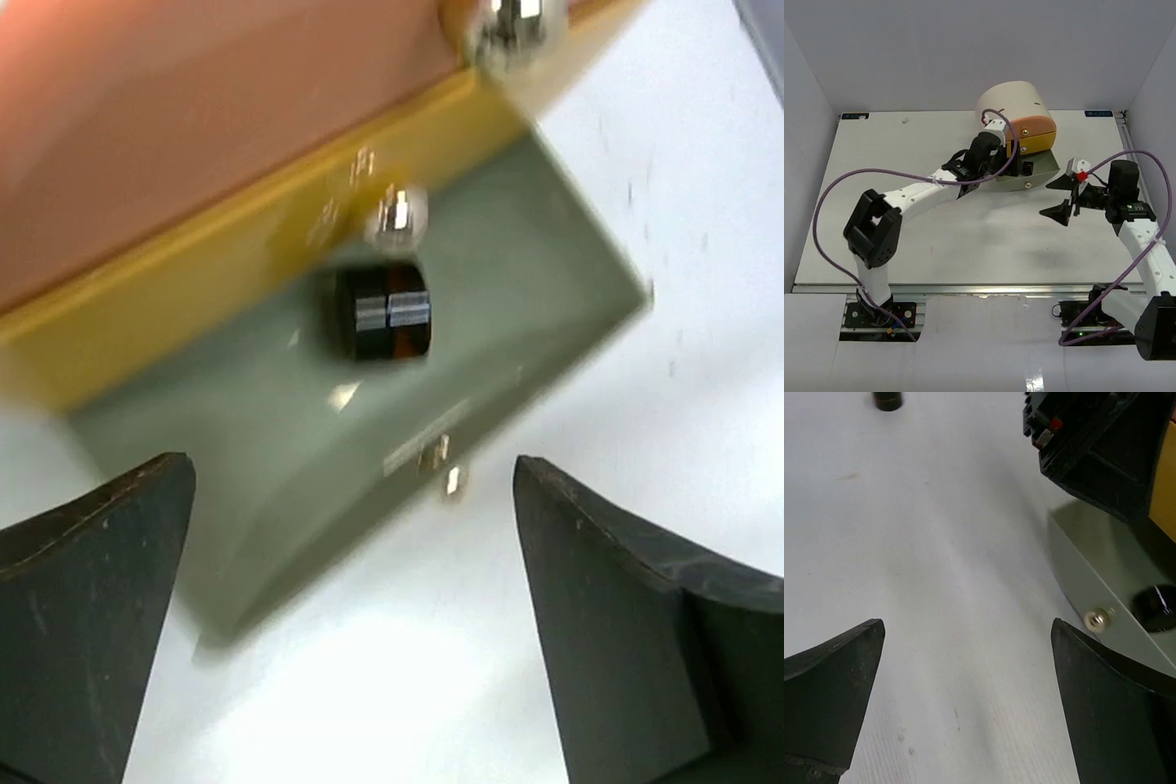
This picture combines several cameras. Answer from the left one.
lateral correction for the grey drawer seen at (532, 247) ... right
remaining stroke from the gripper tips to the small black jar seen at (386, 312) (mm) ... 114
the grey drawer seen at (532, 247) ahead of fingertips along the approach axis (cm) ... 16.0
